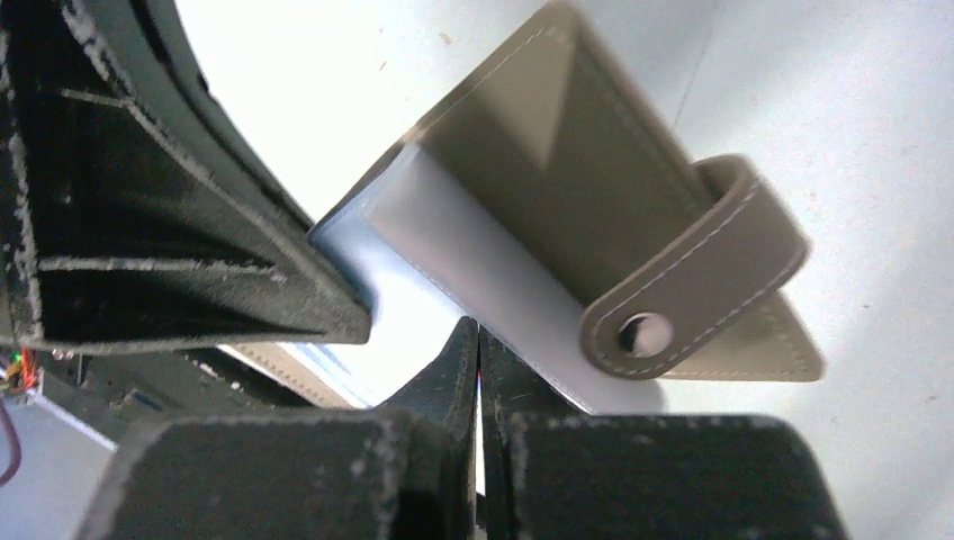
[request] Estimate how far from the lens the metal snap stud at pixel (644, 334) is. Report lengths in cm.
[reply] 9.1 cm.
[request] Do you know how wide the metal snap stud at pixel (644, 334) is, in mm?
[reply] 10 mm.
